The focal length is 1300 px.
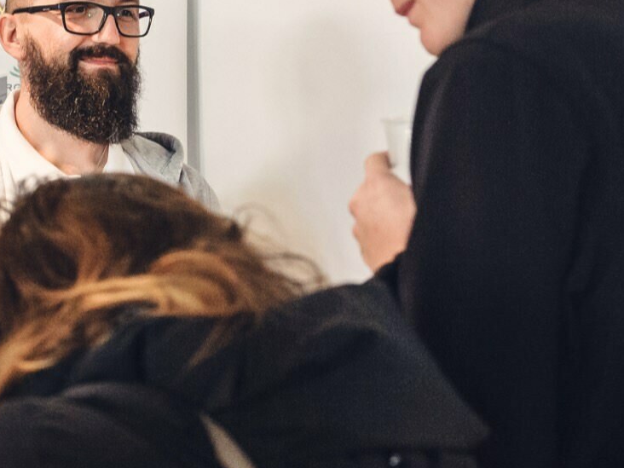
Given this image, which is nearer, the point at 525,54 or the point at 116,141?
the point at 525,54

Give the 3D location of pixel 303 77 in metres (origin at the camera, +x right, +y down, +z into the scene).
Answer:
(-0.02, -0.36, 2.98)

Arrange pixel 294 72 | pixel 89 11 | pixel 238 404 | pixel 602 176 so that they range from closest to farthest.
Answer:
pixel 238 404
pixel 602 176
pixel 89 11
pixel 294 72

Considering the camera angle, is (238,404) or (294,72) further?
(294,72)

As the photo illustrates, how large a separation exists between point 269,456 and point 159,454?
0.07m

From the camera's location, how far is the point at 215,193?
3.00 m

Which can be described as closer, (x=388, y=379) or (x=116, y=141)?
(x=388, y=379)

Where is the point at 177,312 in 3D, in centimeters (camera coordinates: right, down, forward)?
(-9, 5, 90)

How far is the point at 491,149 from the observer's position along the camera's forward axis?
0.98 m

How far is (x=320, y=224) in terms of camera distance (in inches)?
118

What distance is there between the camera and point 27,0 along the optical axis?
243cm

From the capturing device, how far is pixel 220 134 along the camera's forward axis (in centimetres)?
306

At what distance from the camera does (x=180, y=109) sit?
295cm

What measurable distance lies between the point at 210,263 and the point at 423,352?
0.54ft

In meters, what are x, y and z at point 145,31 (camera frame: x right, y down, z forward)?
(-0.32, -0.39, 2.51)

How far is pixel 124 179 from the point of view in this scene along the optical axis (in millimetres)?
1083

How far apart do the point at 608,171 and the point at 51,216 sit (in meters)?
0.43

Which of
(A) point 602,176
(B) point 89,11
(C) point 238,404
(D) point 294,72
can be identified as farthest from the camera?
(D) point 294,72

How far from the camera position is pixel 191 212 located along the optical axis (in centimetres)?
103

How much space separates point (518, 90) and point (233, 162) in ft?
6.92

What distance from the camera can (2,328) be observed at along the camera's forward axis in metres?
1.01

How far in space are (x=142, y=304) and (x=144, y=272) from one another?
1.9 inches

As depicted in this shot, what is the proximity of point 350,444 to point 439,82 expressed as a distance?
32 cm
